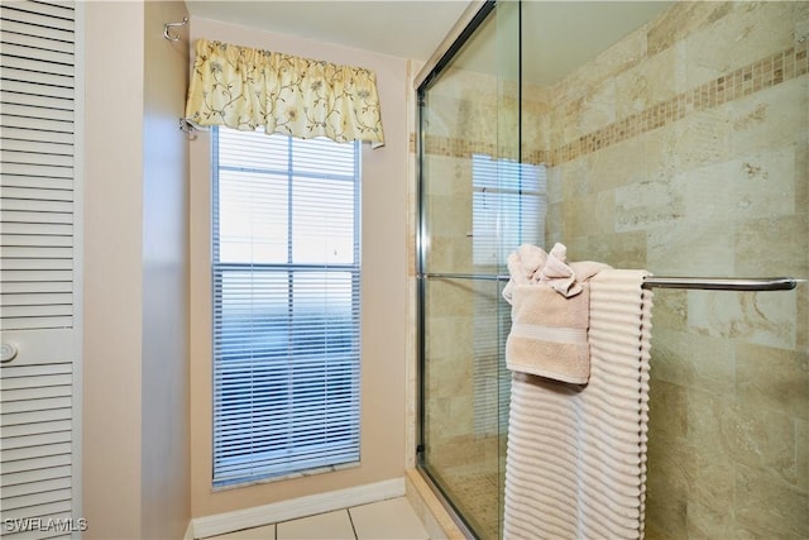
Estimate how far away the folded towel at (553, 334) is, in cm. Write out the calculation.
Opposite edges: (547, 285), (548, 379)
Physical size ≈ 23.7 cm
Size in the image = √((548 - 547)² + (379 - 285)²) = 94 px
Focal length ≈ 360 px
Distance from the camera = focal length · physical size / size in the image = 360 · 23.7 / 94 = 90.8 cm
